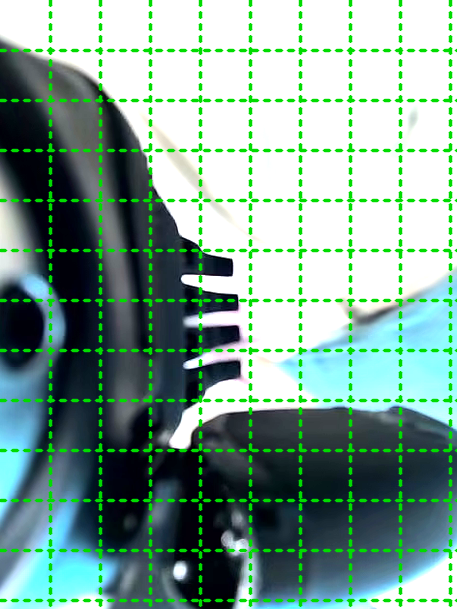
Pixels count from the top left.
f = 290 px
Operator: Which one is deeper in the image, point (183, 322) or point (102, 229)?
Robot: Point (183, 322).
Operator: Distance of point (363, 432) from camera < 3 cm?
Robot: No.
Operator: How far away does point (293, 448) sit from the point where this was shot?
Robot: 6.4 cm.
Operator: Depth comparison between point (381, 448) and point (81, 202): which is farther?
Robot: Point (381, 448).
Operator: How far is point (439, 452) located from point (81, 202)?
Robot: 9.9 cm.
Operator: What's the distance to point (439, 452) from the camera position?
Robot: 7.4 cm.
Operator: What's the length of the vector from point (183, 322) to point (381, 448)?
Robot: 5.9 cm.
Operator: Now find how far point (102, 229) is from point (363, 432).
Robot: 7.6 cm.
